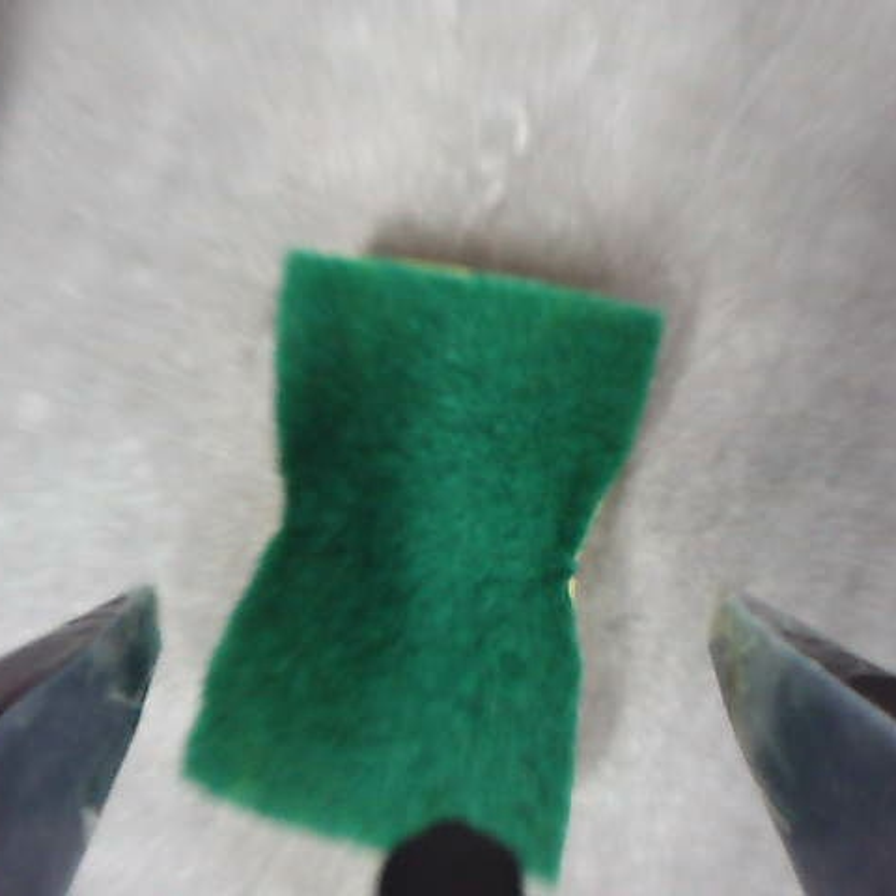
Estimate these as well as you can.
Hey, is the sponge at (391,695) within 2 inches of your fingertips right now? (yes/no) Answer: Yes.
